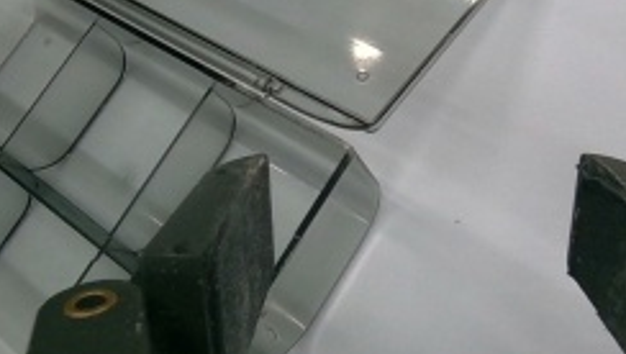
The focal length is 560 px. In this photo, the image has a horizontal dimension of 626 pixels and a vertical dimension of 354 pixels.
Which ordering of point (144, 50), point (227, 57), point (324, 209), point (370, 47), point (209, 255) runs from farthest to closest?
point (144, 50)
point (370, 47)
point (227, 57)
point (324, 209)
point (209, 255)

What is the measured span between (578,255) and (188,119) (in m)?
0.149

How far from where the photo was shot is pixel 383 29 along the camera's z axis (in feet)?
0.633

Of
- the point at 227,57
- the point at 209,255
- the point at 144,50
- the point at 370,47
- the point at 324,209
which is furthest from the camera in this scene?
the point at 144,50

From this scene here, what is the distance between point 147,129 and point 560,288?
0.152 metres

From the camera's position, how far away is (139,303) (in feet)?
0.222

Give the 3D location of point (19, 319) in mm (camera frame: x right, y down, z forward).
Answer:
(-101, 49, 207)

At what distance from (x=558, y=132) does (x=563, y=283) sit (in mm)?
46

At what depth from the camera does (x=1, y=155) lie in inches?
8.33

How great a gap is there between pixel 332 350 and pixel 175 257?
11.1cm

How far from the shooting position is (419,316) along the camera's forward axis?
162mm

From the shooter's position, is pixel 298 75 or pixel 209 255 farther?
pixel 298 75

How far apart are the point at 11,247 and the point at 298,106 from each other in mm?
137

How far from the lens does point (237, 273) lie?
0.257ft

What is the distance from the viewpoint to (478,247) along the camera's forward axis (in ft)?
0.531

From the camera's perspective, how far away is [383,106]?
18.1 cm

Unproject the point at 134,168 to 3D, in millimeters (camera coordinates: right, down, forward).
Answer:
(-63, -3, 210)

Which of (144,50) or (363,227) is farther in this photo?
(144,50)

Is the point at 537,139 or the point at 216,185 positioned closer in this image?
the point at 216,185

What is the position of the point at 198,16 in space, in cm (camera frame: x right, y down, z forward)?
(-4.4, -6.3, 22.3)

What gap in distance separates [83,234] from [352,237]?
0.090 metres

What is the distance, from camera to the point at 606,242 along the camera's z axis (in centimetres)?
8.0

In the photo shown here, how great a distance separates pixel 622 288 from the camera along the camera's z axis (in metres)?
0.077
